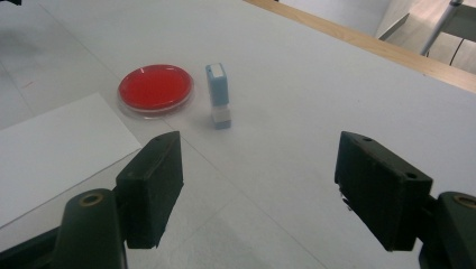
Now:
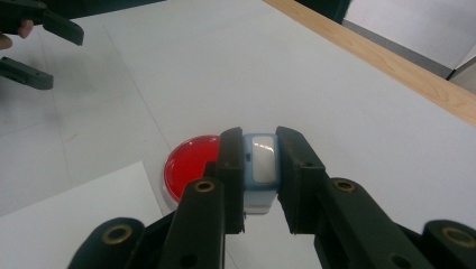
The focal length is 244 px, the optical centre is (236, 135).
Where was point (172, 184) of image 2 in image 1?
[127, 97]
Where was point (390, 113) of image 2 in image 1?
[298, 43]
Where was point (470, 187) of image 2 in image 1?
[352, 77]
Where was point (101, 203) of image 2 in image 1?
[66, 121]
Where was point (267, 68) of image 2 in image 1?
[200, 24]
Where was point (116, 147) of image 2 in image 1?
[72, 86]
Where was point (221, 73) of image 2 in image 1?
[161, 30]
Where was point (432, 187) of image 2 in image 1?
[328, 80]
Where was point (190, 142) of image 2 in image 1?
[140, 70]
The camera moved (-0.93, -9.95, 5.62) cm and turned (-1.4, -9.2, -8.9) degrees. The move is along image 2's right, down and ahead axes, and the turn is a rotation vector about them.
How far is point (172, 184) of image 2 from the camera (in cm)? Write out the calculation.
Same point in image 1: (127, 97)
Lens distortion: small
Without the rotation = (127, 97) rotated by (1.4, 9.2, 8.9) degrees = (178, 80)
Disparity in y = 80 - 184 = -104 px
Pixels from centre = 80 - 135 = -55 px
Depth = (focal length * move down - pixels from centre * move ahead) / disparity = (244 * (-9.95) - (-55) * 5.62) / (-104) = (-2427.8 - (-309.1)) / (-104) = -2118.7 / (-104) = 20.4 cm
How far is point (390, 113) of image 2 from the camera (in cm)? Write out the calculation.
Same point in image 1: (298, 43)
Lens distortion: small
Without the rotation = (298, 43) rotated by (1.4, 9.2, 8.9) degrees = (358, 45)
Disparity in y = 45 - 113 = -68 px
Pixels from centre = 45 - 135 = -90 px
Depth = (focal length * move down - pixels from centre * move ahead) / disparity = (244 * (-9.95) - (-90) * 5.62) / (-68) = (-2427.8 - (-505.8)) / (-68) = -1922 / (-68) = 28.3 cm
